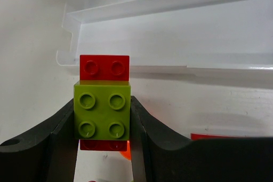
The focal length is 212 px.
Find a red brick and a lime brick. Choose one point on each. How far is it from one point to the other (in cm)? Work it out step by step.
Red brick: pixel (104, 68), depth ≈ 13.1 cm
Lime brick: pixel (102, 120), depth ≈ 11.7 cm
Gap in the image plane ≈ 2.9 cm
Depth gap = 13.1 − 11.7 = 1.4 cm
Straight-line distance = √(gap in the image plane² + depth gap²) = √(2.9² + 1.4²) = 3.2 cm
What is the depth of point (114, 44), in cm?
28.7
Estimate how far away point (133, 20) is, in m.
0.277
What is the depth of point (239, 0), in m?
0.207
